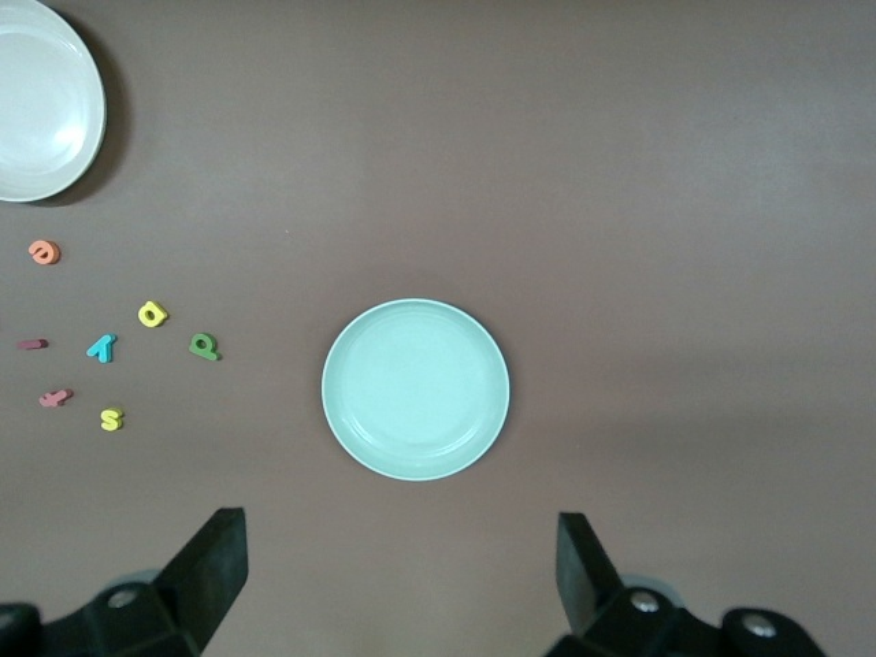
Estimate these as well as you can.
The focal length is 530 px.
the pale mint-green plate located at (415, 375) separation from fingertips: 41.4 cm.
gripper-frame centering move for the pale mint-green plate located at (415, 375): Left: 1.4 cm and down: 3.7 cm.
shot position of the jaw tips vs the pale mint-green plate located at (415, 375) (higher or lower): Lower.
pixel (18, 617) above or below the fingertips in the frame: Below.
